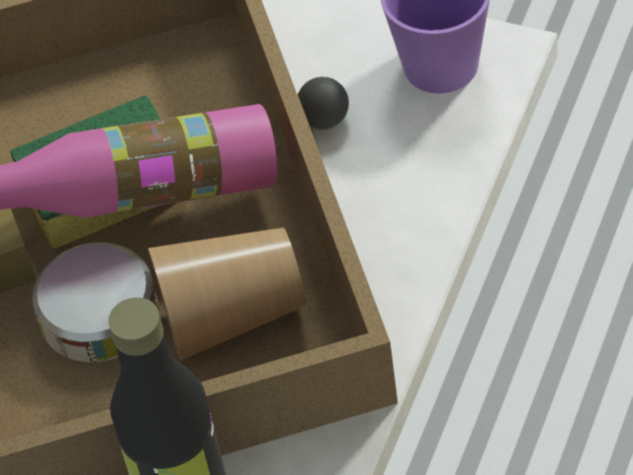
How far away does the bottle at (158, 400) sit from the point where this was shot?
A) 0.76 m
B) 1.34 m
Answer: B) 1.34 m
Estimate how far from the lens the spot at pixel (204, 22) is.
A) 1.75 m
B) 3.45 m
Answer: A) 1.75 m
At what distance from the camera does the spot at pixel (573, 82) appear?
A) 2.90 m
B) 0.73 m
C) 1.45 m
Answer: A) 2.90 m
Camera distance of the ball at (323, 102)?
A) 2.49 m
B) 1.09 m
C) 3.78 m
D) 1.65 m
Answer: D) 1.65 m
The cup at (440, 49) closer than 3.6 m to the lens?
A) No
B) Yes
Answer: B) Yes
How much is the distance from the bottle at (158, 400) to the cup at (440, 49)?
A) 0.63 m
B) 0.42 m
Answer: B) 0.42 m
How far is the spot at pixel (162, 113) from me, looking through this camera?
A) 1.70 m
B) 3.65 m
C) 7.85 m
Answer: A) 1.70 m
